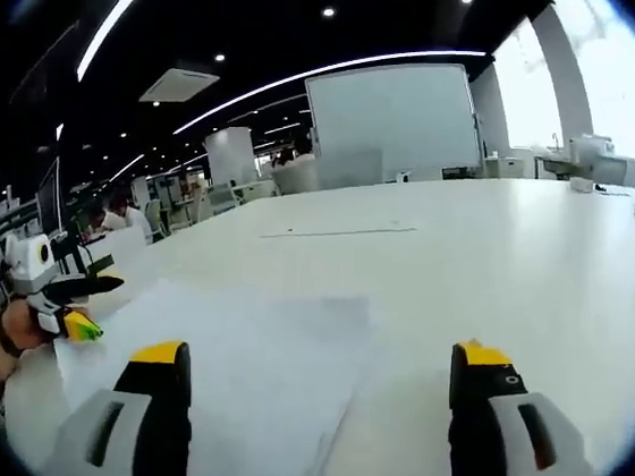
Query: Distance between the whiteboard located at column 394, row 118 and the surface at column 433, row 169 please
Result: The distance of the whiteboard located at column 394, row 118 from the surface at column 433, row 169 is about 13.3 in.
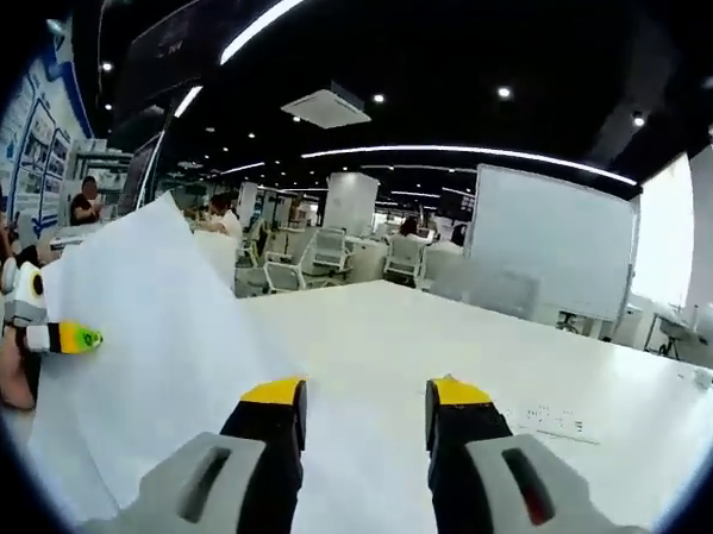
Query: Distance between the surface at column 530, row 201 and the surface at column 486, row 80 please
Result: The distance of the surface at column 530, row 201 from the surface at column 486, row 80 is about 83.3 in.
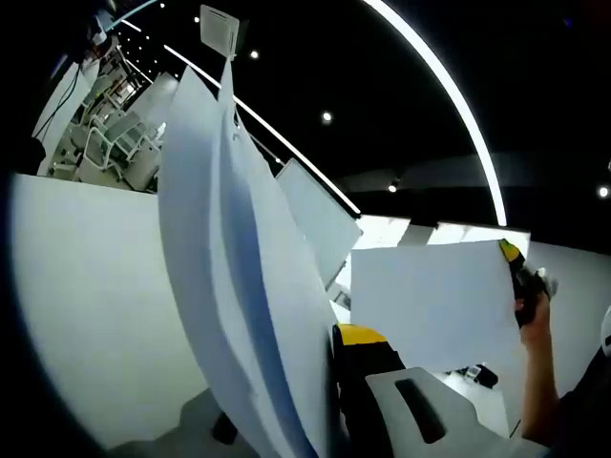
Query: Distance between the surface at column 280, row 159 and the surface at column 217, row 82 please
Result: The distance of the surface at column 280, row 159 from the surface at column 217, row 82 is about 112.1 in.
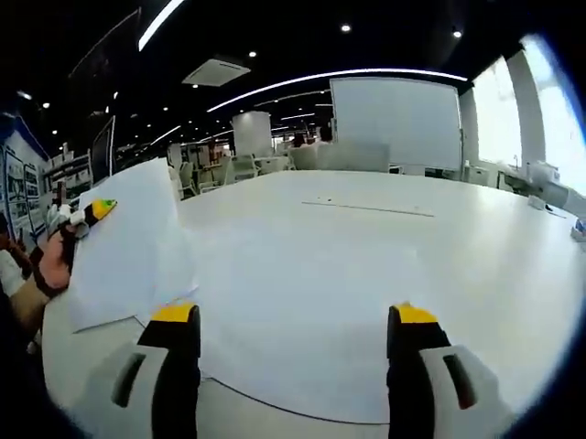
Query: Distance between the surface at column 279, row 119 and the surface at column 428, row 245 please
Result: The distance of the surface at column 279, row 119 from the surface at column 428, row 245 is about 232.2 in.
